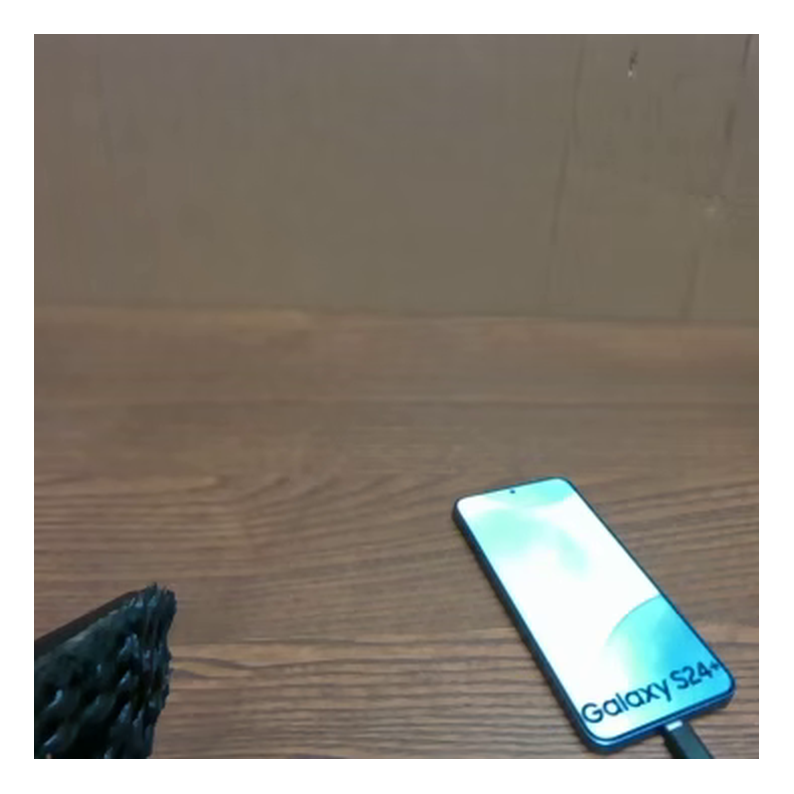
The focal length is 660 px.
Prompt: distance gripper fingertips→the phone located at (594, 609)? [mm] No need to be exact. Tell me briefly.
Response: Around 231 mm, I'd say.

